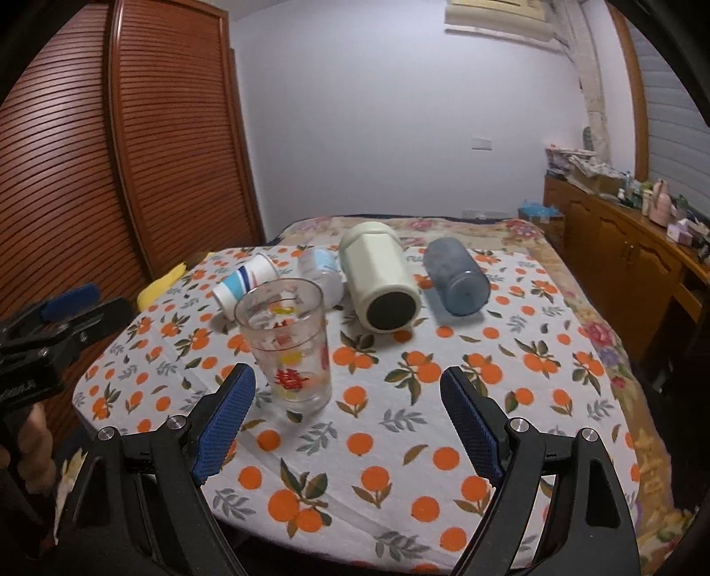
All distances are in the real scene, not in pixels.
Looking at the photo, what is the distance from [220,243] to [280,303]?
42.75 inches

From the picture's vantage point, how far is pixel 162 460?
0.052m

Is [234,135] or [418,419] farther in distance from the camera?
[234,135]

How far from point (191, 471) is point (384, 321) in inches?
9.79

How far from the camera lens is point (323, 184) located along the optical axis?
86.09 inches

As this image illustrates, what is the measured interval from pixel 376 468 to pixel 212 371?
20.1cm

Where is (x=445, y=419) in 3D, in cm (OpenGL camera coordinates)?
(8.2, -10.6, -20.1)

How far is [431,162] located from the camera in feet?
6.246

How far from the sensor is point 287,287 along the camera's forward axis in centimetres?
21.3

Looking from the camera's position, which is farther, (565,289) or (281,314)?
(565,289)

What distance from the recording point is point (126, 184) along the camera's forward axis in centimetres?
60.4

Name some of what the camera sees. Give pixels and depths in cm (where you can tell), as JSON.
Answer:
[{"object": "glass cup", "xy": [288, 349]}, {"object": "orange-print cloth", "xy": [399, 443], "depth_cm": 19.0}]

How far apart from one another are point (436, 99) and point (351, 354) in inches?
84.27

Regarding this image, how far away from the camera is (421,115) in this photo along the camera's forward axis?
1712 mm

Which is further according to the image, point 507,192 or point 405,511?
point 507,192

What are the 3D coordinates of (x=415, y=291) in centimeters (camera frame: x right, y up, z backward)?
(6.8, 0.2, -27.1)

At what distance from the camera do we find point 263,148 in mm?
2088

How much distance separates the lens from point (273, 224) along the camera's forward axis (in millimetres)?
2493
